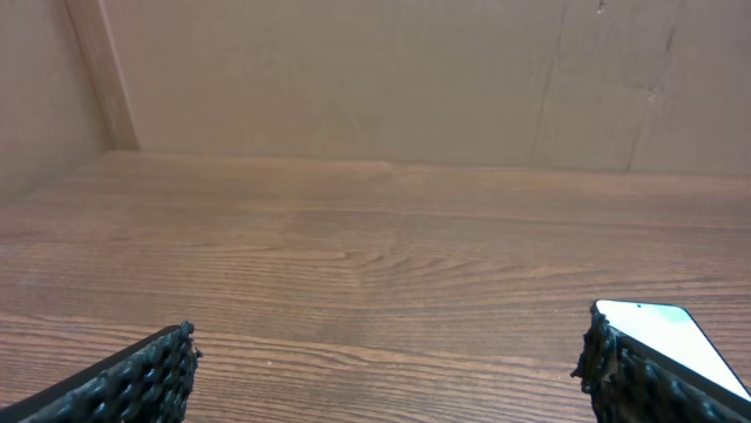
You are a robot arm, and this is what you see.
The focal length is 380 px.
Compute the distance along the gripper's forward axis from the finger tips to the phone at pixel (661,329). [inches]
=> 6.3 in
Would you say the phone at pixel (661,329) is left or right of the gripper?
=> Right
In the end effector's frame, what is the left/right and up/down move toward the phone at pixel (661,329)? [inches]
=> 9.0 in right and 5.7 in down
